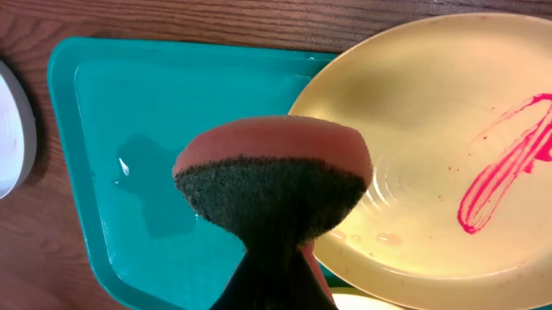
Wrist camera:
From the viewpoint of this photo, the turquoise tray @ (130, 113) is 0.253 meters away.
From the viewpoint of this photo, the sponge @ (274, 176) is 0.067 meters away.
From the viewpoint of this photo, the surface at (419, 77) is 0.152 meters away.
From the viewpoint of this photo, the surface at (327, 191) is 0.069 meters away.
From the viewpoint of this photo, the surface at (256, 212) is 0.069 meters away.
